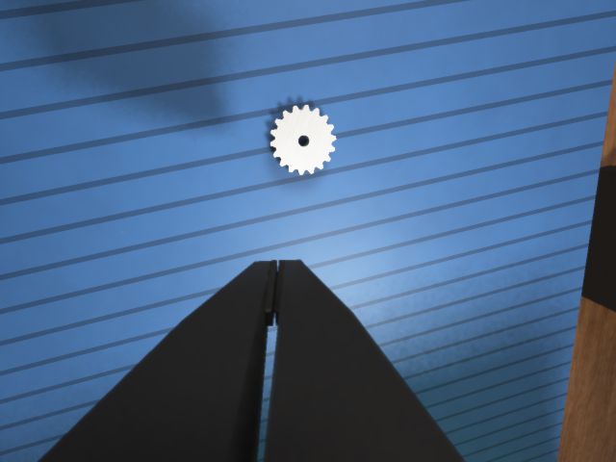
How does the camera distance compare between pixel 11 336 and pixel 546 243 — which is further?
pixel 546 243

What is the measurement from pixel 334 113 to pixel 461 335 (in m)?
0.234

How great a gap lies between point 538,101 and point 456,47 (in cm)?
8.1

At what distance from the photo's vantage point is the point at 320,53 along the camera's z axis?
18.6 cm

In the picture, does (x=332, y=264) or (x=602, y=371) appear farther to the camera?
(x=602, y=371)

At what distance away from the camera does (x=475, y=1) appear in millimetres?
193

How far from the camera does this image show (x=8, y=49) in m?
0.159

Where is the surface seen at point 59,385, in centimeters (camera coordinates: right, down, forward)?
(-18.8, 11.7, 22.1)

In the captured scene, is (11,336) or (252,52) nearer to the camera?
(252,52)

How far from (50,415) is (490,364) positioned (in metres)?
0.391

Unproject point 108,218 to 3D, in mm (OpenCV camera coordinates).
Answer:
(-131, -8, 193)

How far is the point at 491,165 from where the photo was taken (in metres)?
0.231

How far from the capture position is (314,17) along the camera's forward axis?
180 mm

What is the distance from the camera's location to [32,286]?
197 mm

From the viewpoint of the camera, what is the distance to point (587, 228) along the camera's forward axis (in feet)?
0.876

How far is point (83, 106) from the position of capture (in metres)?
0.172

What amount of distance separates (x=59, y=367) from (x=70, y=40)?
220mm

